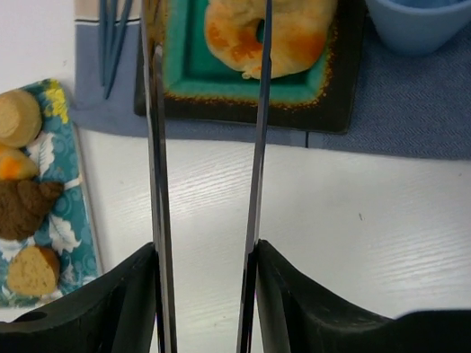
end effector tip to the blue cup at (421, 15) distance (cm): 16
fingertips to the plate at (187, 65) (cm): 24
fingertips → the bread at (281, 24) (cm): 22
